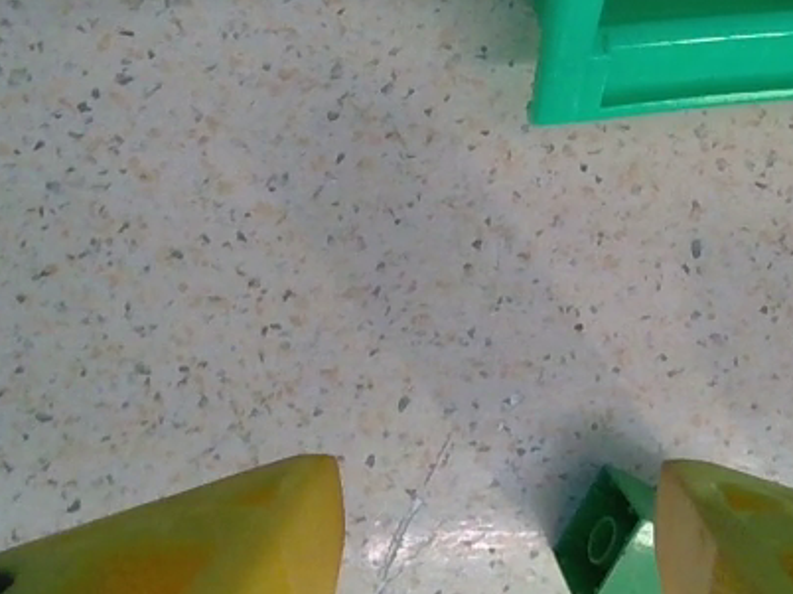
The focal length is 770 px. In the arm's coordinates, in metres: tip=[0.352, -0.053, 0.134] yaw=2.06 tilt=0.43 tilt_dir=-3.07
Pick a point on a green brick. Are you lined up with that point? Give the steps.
Green brick: pixel (610, 551)
Where the gripper would land: (418, 307)
Gap right in the image ≈ 0.049 m
Gap up in the image ≈ -0.063 m
Image right, in the arm's axes = (cos(yaw), sin(yaw)) = (cos(2.06), sin(2.06)) = (-0.470, 0.883)
Image up, in the arm's axes = (-sin(yaw), cos(yaw)) = (-0.883, -0.470)
Move = gap right × image right + gap up × image up = 0.049 × (-0.470, 0.883) + (-0.063) × (-0.883, -0.470) = (0.033, 0.073) m
Target = tip + move = (0.352, -0.053) + (0.033, 0.073) = (0.385, 0.020) m
Length of the move = √(0.033² + 0.073²) = 0.080 m
Lined up (within 0.02 m)? 0.080 ≥ 0.02, so no
